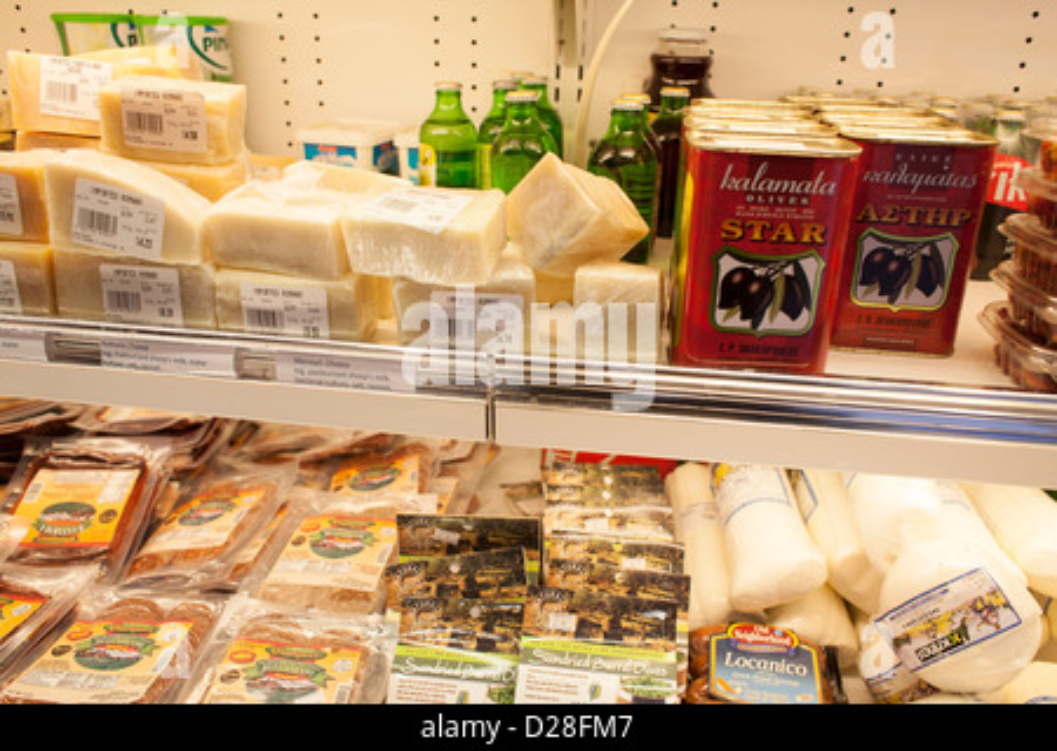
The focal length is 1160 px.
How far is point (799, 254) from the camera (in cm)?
99.0
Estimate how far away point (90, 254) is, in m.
1.113
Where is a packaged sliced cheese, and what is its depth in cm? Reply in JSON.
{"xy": [123, 210], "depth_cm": 108.9}
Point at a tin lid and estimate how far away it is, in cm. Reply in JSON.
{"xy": [776, 144], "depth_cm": 97.0}
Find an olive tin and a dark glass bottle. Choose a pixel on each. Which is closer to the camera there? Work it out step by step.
Olive tin: at (759, 249), depth ≈ 99.2 cm
Dark glass bottle: at (630, 167), depth ≈ 121.3 cm
Depths: 99.2 < 121.3
Answer: olive tin
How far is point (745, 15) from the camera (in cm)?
144.3
